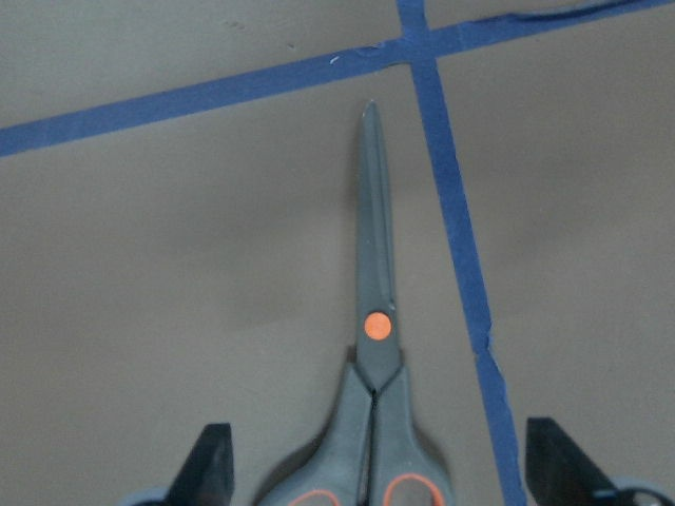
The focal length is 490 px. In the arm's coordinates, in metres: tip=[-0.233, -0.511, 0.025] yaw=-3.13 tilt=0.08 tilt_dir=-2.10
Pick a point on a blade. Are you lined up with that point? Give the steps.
Blade: at (378, 355)
Where the gripper would land: (368, 405)
Offset right in the image ≈ 0.003 m
Offset up in the image ≈ 0.019 m
Image right, in the arm's axes = (cos(yaw), sin(yaw)) = (cos(-3.13), sin(-3.13)) = (-1.000, -0.012)
Image up, in the arm's axes = (-sin(yaw), cos(yaw)) = (0.012, -1.000)
Move = offset right × image right + offset up × image up = 0.003 × (-1.000, -0.012) + 0.019 × (0.012, -1.000) = (-0.003, -0.019) m
Target = tip + move = (-0.233, -0.511) + (-0.003, -0.019) = (-0.236, -0.530) m
Length of the move = √((-0.003)² + (-0.019)²) = 0.019 m
Lined up (within 0.02 m)? 0.019 < 0.02, so yes
